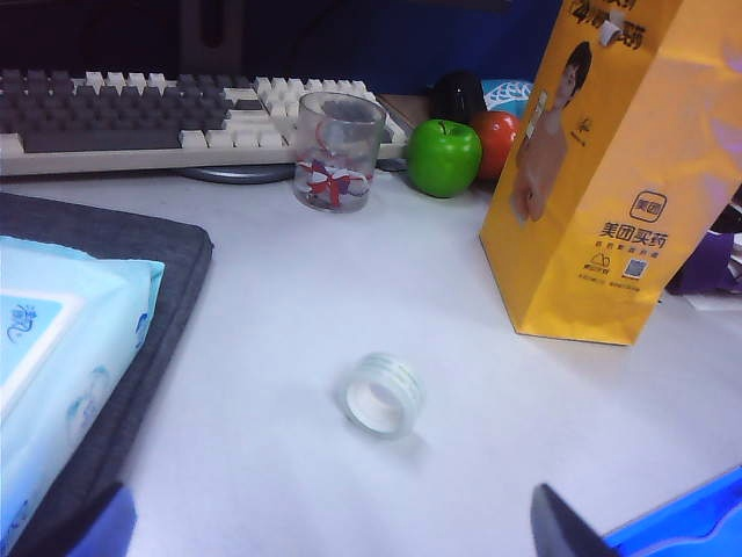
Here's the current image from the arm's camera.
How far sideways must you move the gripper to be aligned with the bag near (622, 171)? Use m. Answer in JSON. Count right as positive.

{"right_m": 0.155}

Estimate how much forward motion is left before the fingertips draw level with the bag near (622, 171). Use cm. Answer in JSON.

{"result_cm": 25.3}

